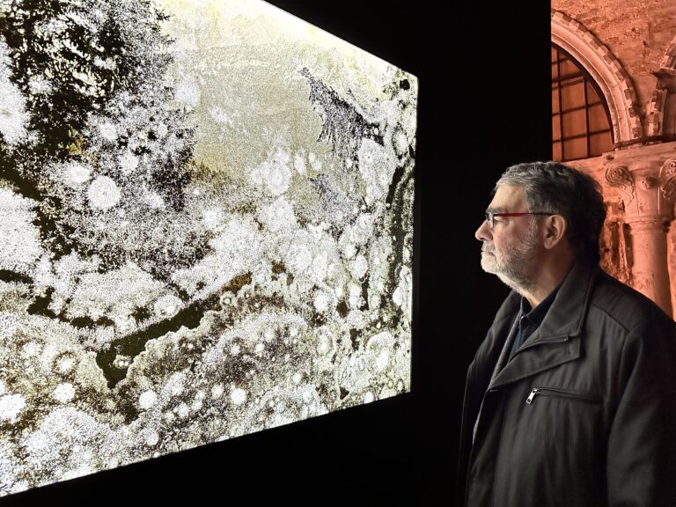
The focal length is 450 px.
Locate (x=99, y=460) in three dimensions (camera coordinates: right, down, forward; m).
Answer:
(-0.59, 0.51, 1.12)

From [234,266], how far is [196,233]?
0.52 feet

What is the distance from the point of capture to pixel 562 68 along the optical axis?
8.65 metres

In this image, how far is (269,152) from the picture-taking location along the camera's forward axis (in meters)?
1.49

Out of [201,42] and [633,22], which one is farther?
[633,22]

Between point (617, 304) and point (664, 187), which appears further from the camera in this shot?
point (664, 187)

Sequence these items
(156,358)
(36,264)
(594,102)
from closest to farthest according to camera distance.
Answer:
(36,264) → (156,358) → (594,102)

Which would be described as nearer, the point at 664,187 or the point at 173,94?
the point at 173,94

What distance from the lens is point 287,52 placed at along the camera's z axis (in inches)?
60.6

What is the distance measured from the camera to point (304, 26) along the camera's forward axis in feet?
5.24

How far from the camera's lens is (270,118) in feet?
4.91

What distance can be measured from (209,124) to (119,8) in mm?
354

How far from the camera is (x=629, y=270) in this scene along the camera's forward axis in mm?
7168

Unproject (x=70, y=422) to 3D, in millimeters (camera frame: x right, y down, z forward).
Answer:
(-633, 401, 1075)

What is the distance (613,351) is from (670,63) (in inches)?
284

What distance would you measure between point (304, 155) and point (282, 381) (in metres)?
0.78

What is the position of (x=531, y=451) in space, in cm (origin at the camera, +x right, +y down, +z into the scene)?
(53, 55, 125)

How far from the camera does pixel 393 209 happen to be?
6.37 ft

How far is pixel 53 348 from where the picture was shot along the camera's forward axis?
1.05 m

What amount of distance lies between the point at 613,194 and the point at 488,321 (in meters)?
6.32

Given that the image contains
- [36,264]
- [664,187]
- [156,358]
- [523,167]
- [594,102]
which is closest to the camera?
[36,264]

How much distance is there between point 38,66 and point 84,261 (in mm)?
457

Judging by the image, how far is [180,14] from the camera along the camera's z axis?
49.9 inches
